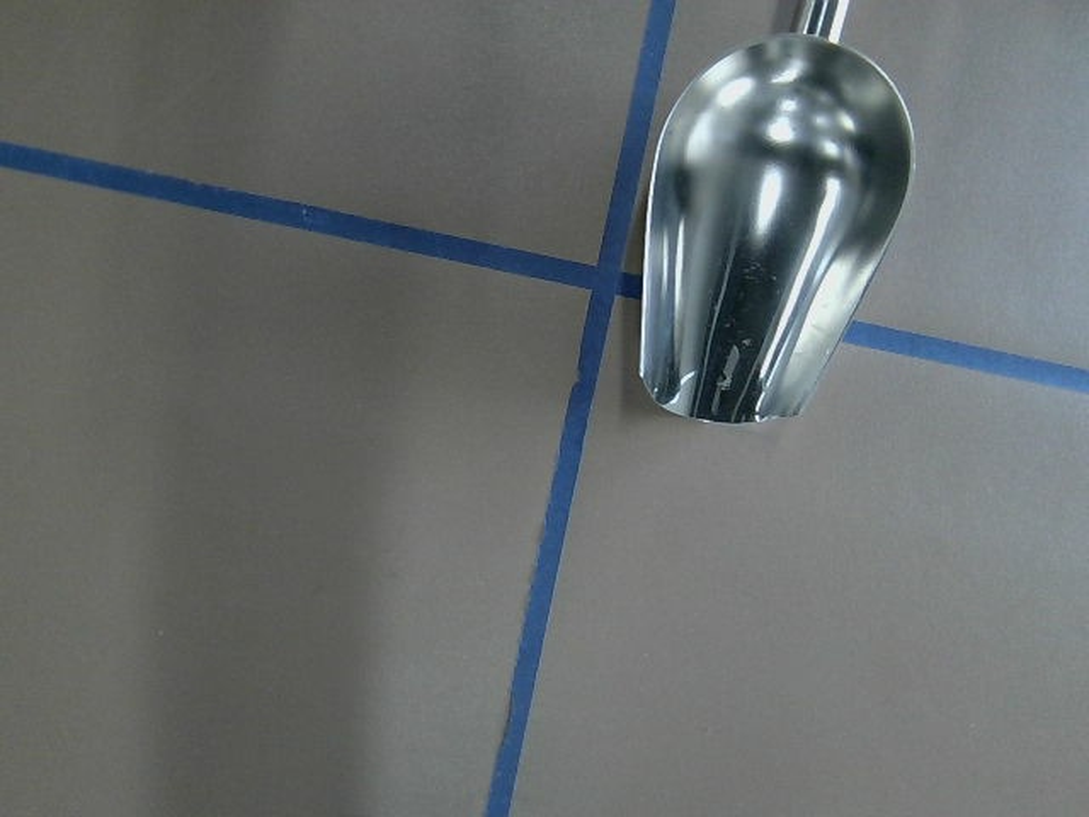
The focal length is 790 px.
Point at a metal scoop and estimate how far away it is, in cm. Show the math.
Position in the image: (785, 148)
Opposite edges: (650, 192), (893, 227)
Apparent size = sqrt((893 - 650)**2 + (227 - 192)**2) = 246 px
True size ~ 9.1 cm
Depth = focal length * true size / apparent size = 790 * 9.1 / 246 = 29.2 cm
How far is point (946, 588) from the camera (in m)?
0.346
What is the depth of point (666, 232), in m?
0.304
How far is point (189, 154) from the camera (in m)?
0.312
